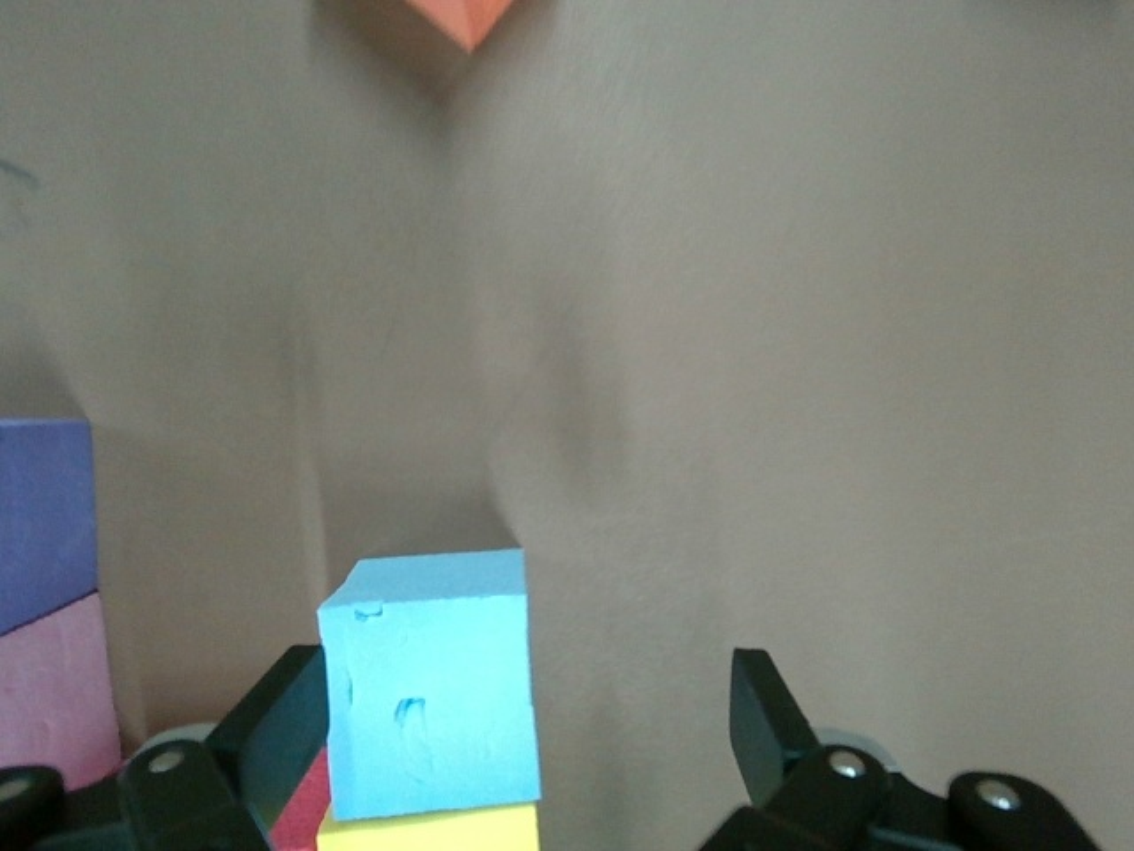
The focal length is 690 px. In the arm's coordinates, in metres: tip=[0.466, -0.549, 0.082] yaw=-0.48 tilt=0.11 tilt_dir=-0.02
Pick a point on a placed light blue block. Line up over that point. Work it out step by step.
Placed light blue block: pixel (429, 683)
Going straight down, the gripper lands at: (528, 683)
Gap right in the picture ~ -0.023 m
Gap up in the picture ~ 0.001 m
Picture right, in the arm's axes = (cos(yaw), sin(yaw)) = (cos(-0.48), sin(-0.48)) = (0.887, -0.462)
Picture up, in the arm's axes = (-sin(yaw), cos(yaw)) = (0.462, 0.887)
Move = gap right * picture right + gap up * picture up = -0.023 * (0.887, -0.462) + 0.001 * (0.462, 0.887) = (-0.020, 0.012) m
Goal = tip + move = (0.466, -0.549) + (-0.020, 0.012) = (0.446, -0.537) m
Distance to move = sqrt((-0.020)**2 + 0.012**2) = 0.023 m
Already lined up (within 0.02 m)? 0.023 >= 0.02, so no
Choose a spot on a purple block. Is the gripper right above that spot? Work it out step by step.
Purple block: pixel (38, 525)
Going straight down, the gripper lands at: (528, 683)
Gap right in the picture ~ -0.145 m
Gap up in the picture ~ 0.035 m
Picture right, in the arm's axes = (cos(yaw), sin(yaw)) = (cos(-0.48), sin(-0.48)) = (0.887, -0.462)
Picture up, in the arm's axes = (-sin(yaw), cos(yaw)) = (0.462, 0.887)
Move = gap right * picture right + gap up * picture up = -0.145 * (0.887, -0.462) + 0.035 * (0.462, 0.887) = (-0.112, 0.098) m
Goal = tip + move = (0.466, -0.549) + (-0.112, 0.098) = (0.354, -0.451) m
Distance to move = sqrt((-0.112)**2 + 0.098**2) = 0.149 m
Lined up (within 0.02 m)? 0.149 >= 0.02, so no
